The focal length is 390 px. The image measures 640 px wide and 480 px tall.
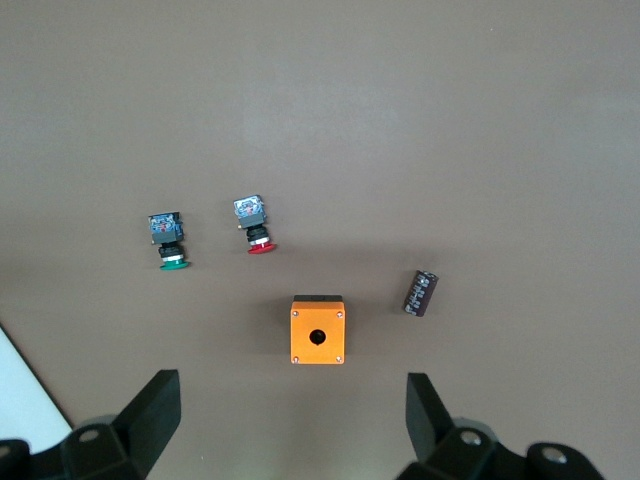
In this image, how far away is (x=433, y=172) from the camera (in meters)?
0.54

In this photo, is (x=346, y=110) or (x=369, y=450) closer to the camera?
(x=346, y=110)

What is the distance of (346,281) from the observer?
22.35 inches

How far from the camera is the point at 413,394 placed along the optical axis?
0.14m

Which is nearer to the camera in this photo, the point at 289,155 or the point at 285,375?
the point at 289,155

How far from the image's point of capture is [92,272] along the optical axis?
564 millimetres

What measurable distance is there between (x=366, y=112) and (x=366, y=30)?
10.5 cm

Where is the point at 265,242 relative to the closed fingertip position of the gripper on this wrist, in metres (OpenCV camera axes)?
(-0.067, -0.058, 0.369)

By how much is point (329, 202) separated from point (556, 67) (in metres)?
0.36

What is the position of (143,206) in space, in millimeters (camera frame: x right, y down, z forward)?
(-255, -50, 548)

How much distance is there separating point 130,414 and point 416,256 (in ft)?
1.59

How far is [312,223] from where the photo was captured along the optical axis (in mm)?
553

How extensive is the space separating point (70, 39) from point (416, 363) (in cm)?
66.6

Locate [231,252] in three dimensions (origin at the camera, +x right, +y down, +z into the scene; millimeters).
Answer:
(-131, 16, 560)

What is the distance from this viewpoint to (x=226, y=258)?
0.56 metres

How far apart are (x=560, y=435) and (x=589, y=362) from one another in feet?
0.42

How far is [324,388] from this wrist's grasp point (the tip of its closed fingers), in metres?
0.46

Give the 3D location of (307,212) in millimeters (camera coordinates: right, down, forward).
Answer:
(-21, -41, 551)

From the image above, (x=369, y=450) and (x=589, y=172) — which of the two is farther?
(x=369, y=450)

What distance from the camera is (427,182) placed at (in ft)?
1.78

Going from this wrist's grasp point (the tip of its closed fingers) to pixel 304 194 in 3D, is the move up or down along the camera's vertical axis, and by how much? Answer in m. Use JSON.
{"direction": "up", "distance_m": 0.126}

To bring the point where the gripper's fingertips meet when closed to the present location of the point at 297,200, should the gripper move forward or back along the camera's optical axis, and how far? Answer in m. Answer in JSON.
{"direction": "forward", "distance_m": 0.384}

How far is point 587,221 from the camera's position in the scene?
1.814 feet

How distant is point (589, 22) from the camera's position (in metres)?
0.51

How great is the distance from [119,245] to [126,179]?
0.316 feet
